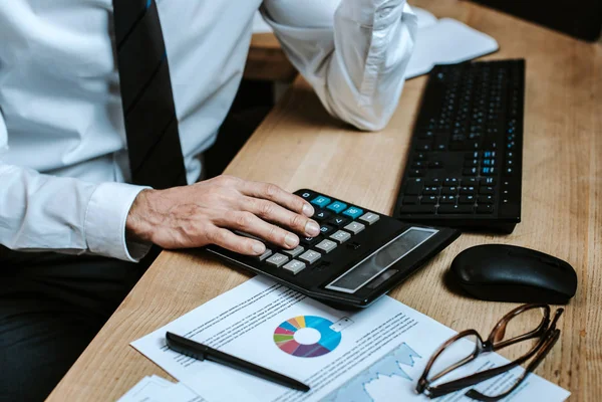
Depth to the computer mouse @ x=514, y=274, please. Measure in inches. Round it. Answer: About 30 in.
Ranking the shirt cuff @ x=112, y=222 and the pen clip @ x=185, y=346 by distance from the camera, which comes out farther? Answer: The shirt cuff.
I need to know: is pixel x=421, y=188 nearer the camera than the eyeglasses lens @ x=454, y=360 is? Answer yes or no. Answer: No.
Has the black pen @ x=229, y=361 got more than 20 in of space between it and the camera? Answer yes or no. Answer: Yes.
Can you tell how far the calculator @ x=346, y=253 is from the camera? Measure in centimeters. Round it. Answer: About 82 cm.
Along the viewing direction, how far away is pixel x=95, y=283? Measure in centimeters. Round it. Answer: About 110 cm.
